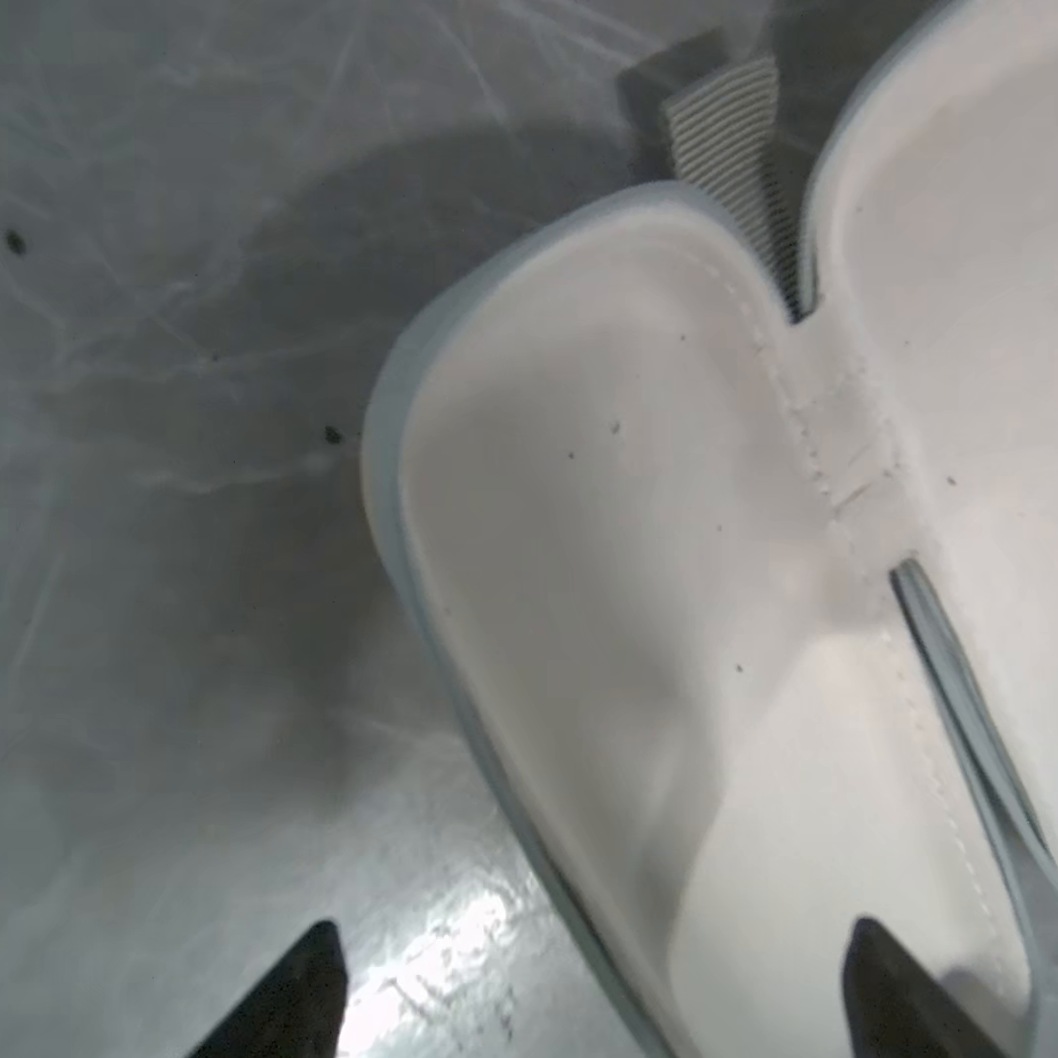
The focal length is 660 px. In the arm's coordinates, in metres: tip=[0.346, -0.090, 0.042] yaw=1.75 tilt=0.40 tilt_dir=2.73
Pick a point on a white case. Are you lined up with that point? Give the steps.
White case: at (623, 576)
Where the gripper would land: (542, 840)
Offset right in the image ~ 0.014 m
Offset up in the image ~ 0.047 m
Image right, in the arm's axes = (cos(yaw), sin(yaw)) = (cos(1.75), sin(1.75)) = (-0.178, 0.984)
Image up, in the arm's axes = (-sin(yaw), cos(yaw)) = (-0.984, -0.178)
Move = offset right * image right + offset up * image up = 0.014 * (-0.178, 0.984) + 0.047 * (-0.984, -0.178) = (-0.049, 0.005) m
Goal = tip + move = (0.346, -0.090) + (-0.049, 0.005) = (0.297, -0.085) m
Distance to move = sqrt((-0.049)**2 + 0.005**2) = 0.049 m
Lined up (within 0.02 m)? 0.049 >= 0.02, so no
